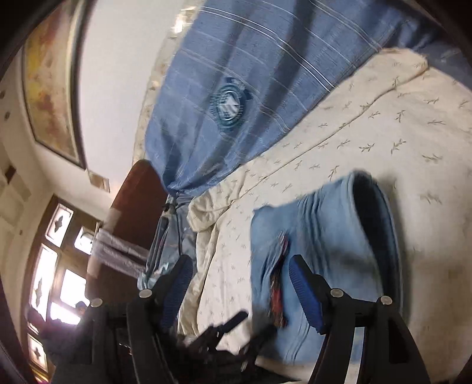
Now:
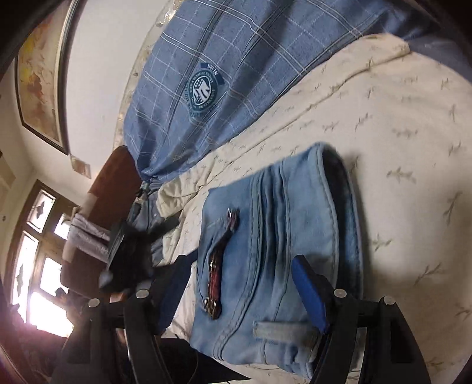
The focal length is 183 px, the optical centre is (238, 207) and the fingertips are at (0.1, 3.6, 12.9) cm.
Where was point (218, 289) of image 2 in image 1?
[281, 303]
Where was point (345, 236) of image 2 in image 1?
[388, 252]
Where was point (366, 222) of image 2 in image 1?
[405, 239]
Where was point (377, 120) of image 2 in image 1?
[410, 145]
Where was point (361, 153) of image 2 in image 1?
[397, 176]
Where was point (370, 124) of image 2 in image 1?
[404, 148]
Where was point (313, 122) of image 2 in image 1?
[349, 142]
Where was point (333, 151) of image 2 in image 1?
[368, 176]
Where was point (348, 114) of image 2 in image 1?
[382, 136]
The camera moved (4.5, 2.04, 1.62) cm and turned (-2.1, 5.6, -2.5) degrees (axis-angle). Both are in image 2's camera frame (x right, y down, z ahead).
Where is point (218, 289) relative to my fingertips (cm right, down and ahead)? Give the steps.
In image 1: (281, 303)
Lens distortion: too large to triangulate
Depth by eye ≈ 17.9 cm
Right of the camera ≈ -2.1 cm
Down from the camera ≈ 8.7 cm
From the fingertips = (right, down, depth) - fingertips = (-2.1, 8.7, 17.9) - (0.1, 3.6, 12.9) = (-2.2, 5.1, 5.0) cm
Between the fingers? no
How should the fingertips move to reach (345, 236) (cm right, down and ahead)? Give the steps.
In image 1: (388, 252)
Lens distortion: too large to triangulate
Depth by eye ≈ 11.8 cm
Right of the camera ≈ 8.0 cm
Down from the camera ≈ 2.2 cm
From the fingertips = (right, down, depth) - fingertips = (8.0, 2.2, 11.8) - (0.1, 3.6, 12.9) = (7.9, -1.4, -1.1) cm
Between the fingers? no
